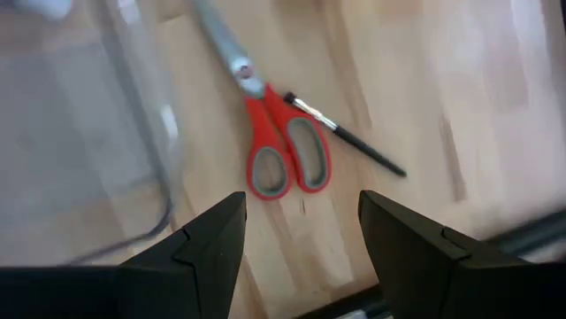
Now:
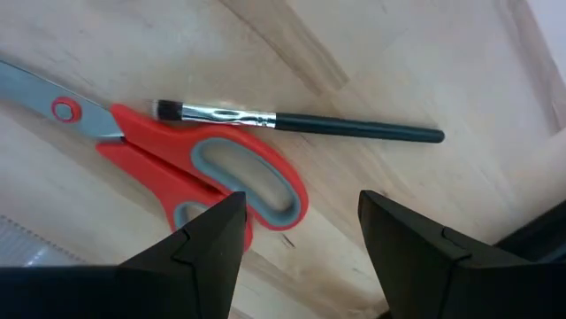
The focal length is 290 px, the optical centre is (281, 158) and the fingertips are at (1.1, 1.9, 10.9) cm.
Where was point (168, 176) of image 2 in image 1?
[269, 128]
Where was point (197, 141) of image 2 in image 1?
[295, 117]
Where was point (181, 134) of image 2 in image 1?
[290, 109]
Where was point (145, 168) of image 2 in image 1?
[262, 118]
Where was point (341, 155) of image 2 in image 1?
[354, 163]
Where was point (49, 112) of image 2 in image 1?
[235, 69]
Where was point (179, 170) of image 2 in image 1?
[276, 128]
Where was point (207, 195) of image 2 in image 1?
[283, 148]
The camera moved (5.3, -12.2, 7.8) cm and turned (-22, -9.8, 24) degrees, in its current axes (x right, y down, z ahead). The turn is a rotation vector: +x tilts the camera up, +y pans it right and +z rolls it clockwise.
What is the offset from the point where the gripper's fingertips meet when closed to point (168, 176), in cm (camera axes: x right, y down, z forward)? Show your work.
Match in image 1: (269, 128)
Lens distortion: small
Without the rotation = (269, 128) rotated by (22, 9.8, -24) degrees = (282, 5)
Shift in y = 5 - 176 = -171 px
Pixels from centre = 5 - 158 = -153 px
Depth = (focal length * move down - pixels from centre * move ahead) / shift = (290 * (-12.2) - (-153) * 7.8) / (-171) = (-3538 - (-1193.4)) / (-171) = -2344.6 / (-171) = 13.7 cm
Right of the camera = (x - centre x) * depth / focal length = (168 - 281) * 13.7 / 290 = -5.3 cm
Down from the camera = (y - centre y) * depth / focal length = (176 - 158) * 13.7 / 290 = 0.9 cm
Offset = (right, down, depth) - fingertips = (-5.3, 0.9, 13.7) - (1.1, 1.9, 10.9) = (-6.4, -1.0, 2.8) cm
Between the fingers? no
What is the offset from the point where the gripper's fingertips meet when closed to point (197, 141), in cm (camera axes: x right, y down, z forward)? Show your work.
Match in image 1: (295, 117)
Lens distortion: small
Without the rotation = (295, 117) rotated by (22, 9.8, -24) degrees = (303, -23)
Shift in y = -23 - 141 = -164 px
Pixels from centre = -23 - 158 = -181 px
Depth = (focal length * move down - pixels from centre * move ahead) / shift = (290 * (-12.2) - (-181) * 7.8) / (-164) = (-3538 - (-1411.8)) / (-164) = -2126.2 / (-164) = 13.0 cm
Right of the camera = (x - centre x) * depth / focal length = (197 - 281) * 13.0 / 290 = -3.8 cm
Down from the camera = (y - centre y) * depth / focal length = (141 - 158) * 13.0 / 290 = -0.8 cm
Offset = (right, down, depth) - fingertips = (-3.8, -0.8, 13.0) - (1.1, 1.9, 10.9) = (-4.9, -2.7, 2.1) cm
Between the fingers? no
